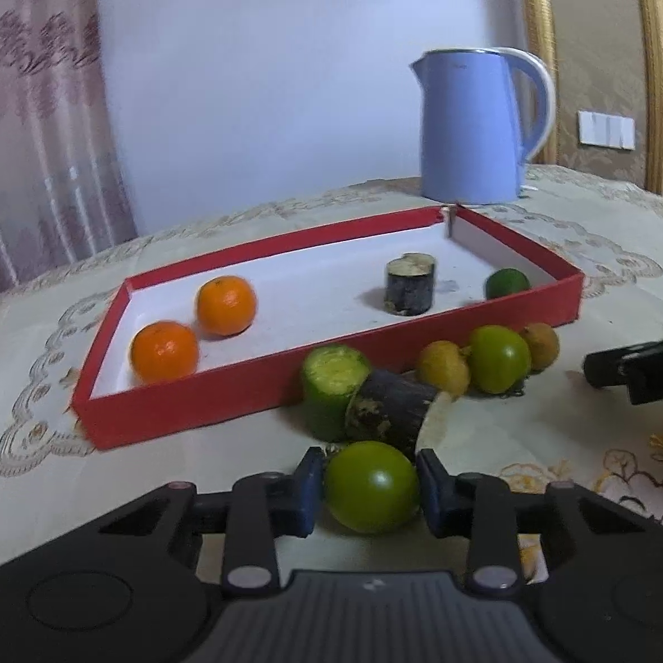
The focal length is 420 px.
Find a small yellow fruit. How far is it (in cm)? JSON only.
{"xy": [442, 366], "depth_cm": 19.4}
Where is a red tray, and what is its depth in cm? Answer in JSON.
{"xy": [317, 282], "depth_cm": 33.6}
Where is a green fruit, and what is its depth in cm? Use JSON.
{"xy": [371, 480], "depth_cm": 12.5}
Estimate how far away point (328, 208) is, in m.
0.568
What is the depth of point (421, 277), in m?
0.269
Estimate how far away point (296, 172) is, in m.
1.102
